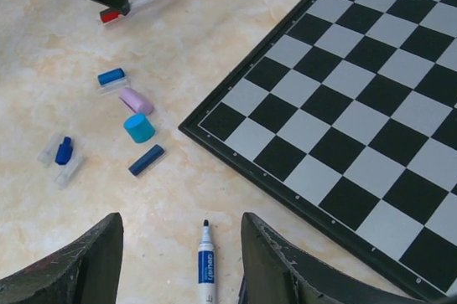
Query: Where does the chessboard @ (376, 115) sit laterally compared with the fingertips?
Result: 0.171 metres to the right
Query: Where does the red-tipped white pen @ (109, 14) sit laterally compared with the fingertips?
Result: 0.109 metres to the left
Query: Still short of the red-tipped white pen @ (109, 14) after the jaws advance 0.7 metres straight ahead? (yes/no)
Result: No
